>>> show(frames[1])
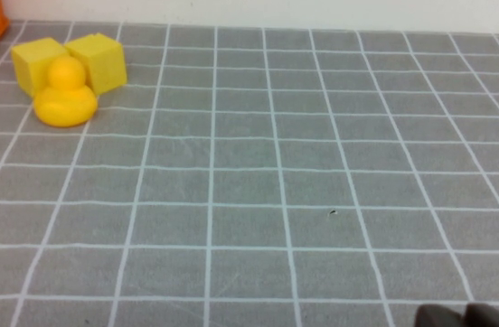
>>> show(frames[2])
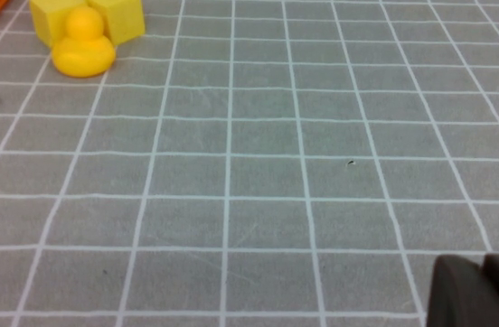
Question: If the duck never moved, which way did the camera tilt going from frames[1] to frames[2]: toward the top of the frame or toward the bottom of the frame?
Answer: toward the bottom of the frame

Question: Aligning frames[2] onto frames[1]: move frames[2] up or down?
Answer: down

